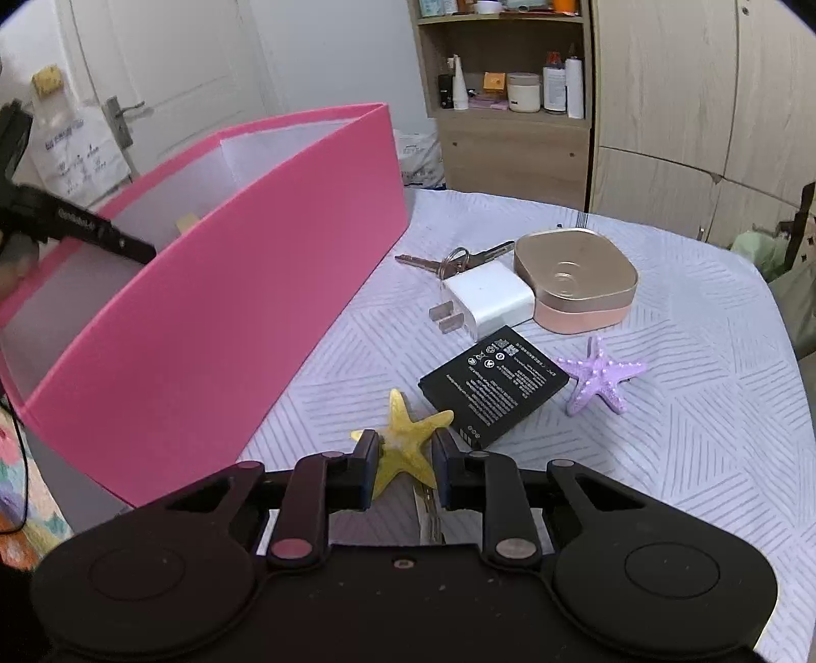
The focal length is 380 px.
Which direction, right or left, in the image should the yellow starfish at pixel (403,436) be carried to place it onto the purple starfish at pixel (599,376)?
Right.
Sweeping across the picture rightward, which of the yellow starfish at pixel (403,436) or the purple starfish at pixel (599,376) gets touched first?
The yellow starfish.
The pink box at pixel (148,374) should sit in the middle of the final image. Trimming is not allowed, only adding canvas: which side, left or right?
Left.
